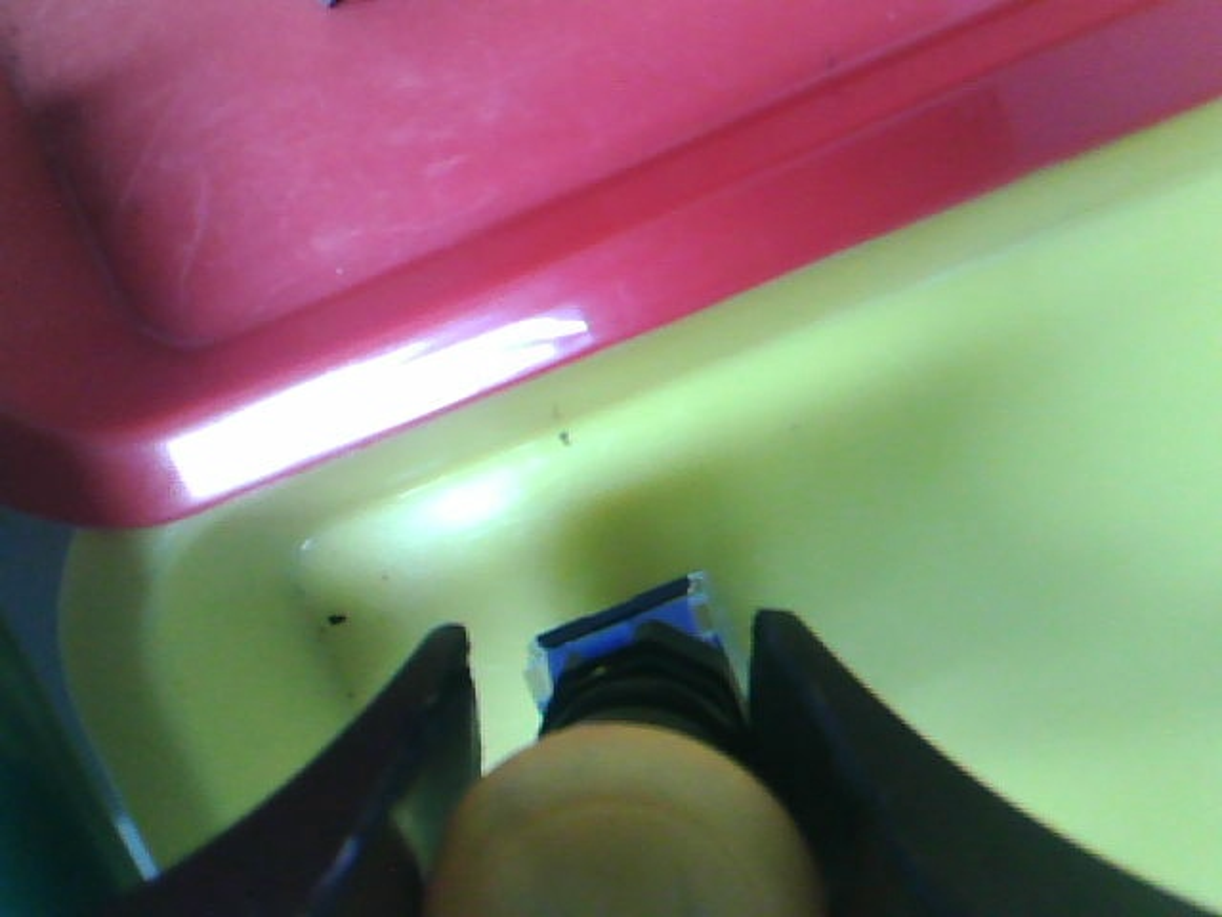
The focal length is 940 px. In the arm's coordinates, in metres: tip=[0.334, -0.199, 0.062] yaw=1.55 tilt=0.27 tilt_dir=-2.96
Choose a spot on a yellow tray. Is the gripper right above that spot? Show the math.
Yellow tray: at (940, 444)
Going straight down, the gripper lands at: (628, 694)
Gap right in the image: about 0.050 m
Gap up in the image: about 0.025 m
Image right, in the arm's axes = (cos(yaw), sin(yaw)) = (cos(1.55), sin(1.55)) = (0.021, 1.000)
Image up, in the arm's axes = (-sin(yaw), cos(yaw)) = (-1.000, 0.021)
Move = gap right * image right + gap up * image up = 0.050 * (0.021, 1.000) + 0.025 * (-1.000, 0.021) = (-0.024, 0.051) m
Goal = tip + move = (0.334, -0.199) + (-0.024, 0.051) = (0.310, -0.148) m
Distance to move = sqrt((-0.024)^2 + 0.051^2) = 0.056 m
Lined up (within 0.02 m)? 0.056 >= 0.02, so no
